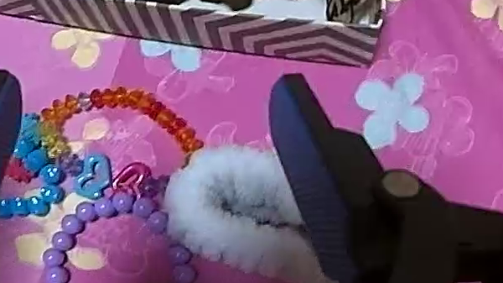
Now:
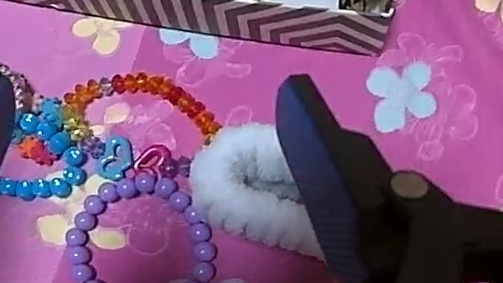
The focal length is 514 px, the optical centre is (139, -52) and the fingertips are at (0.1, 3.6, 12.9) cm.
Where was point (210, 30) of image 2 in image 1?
[192, 42]
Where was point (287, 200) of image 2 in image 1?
[267, 224]
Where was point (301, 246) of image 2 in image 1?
[282, 272]
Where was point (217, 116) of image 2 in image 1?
[198, 133]
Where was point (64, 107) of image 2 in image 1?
[41, 124]
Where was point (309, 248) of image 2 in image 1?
[291, 273]
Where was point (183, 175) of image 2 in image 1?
[161, 195]
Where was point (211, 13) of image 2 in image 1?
[192, 26]
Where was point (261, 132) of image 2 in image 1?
[241, 153]
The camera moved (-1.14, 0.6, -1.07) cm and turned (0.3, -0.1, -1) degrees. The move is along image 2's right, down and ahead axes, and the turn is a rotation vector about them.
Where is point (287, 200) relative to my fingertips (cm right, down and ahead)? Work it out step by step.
In image 1: (267, 224)
Lens distortion: too large to triangulate
Depth ~ 16.6 cm
Right of the camera ~ 5.4 cm
Down from the camera ~ 9.1 cm
From the fingertips = (right, down, depth) - fingertips = (5.4, 9.1, 16.6) - (0.1, 3.6, 12.9) = (5.3, 5.5, 3.7) cm
If I closed now, would that point be between the fingertips? no
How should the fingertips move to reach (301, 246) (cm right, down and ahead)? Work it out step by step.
In image 1: (282, 272)
Lens distortion: too large to triangulate
Depth ~ 15.6 cm
Right of the camera ~ 5.8 cm
Down from the camera ~ 10.7 cm
From the fingertips = (right, down, depth) - fingertips = (5.8, 10.7, 15.6) - (0.1, 3.6, 12.9) = (5.7, 7.1, 2.7) cm
If I closed now, would that point be between the fingertips? no
